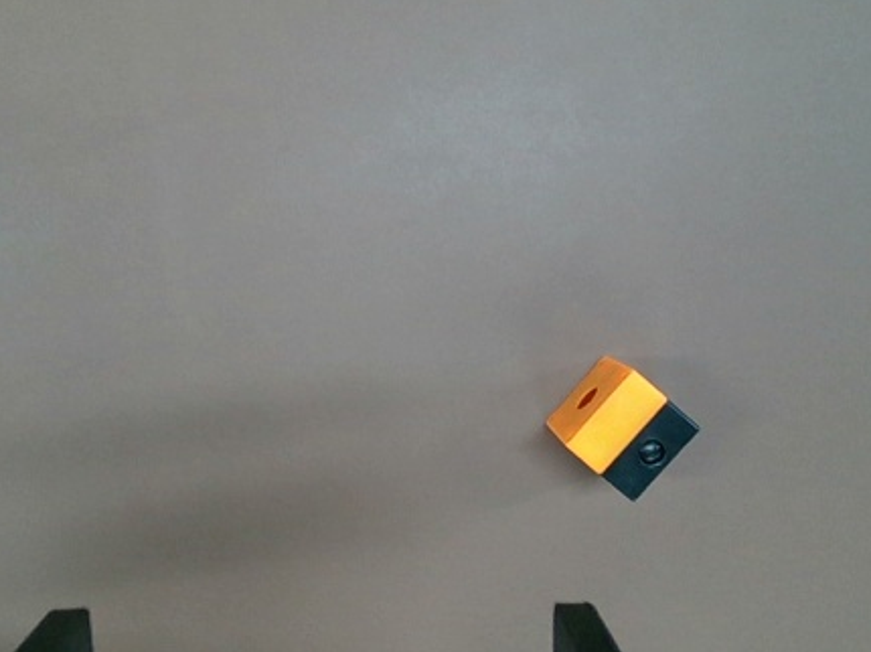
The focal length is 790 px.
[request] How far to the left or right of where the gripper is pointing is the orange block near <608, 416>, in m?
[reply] 0.176 meters right
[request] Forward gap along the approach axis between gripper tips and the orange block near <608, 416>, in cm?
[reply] 37.5 centimeters
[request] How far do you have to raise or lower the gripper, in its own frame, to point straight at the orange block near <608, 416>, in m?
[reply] 0.043 meters down
